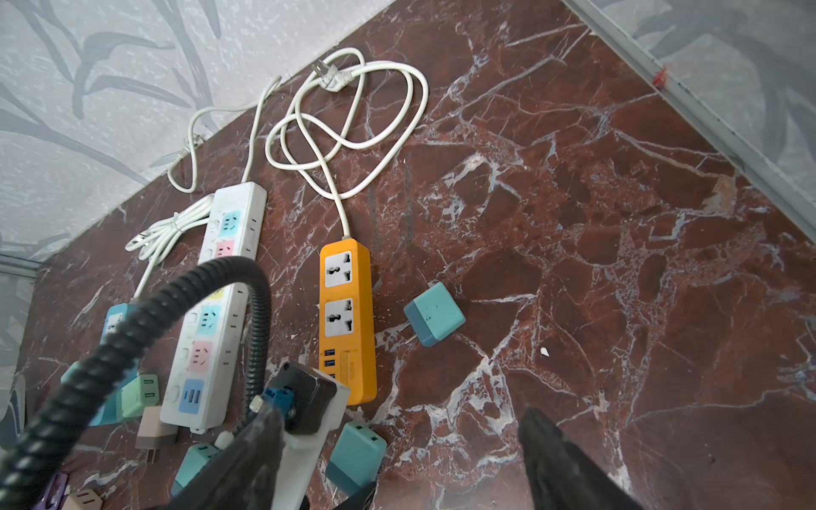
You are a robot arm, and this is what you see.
Prompt: If you trim the photo inward from its left edge, which gets cut off first, the yellow power strip at (347, 307) or the white power strip at (196, 395)?
Response: The white power strip.

Prompt: To crop the white power strip at (196, 395) out of this picture while leaving the teal plug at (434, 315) in, which edge, left or right, should the crop come from?
Response: Left.

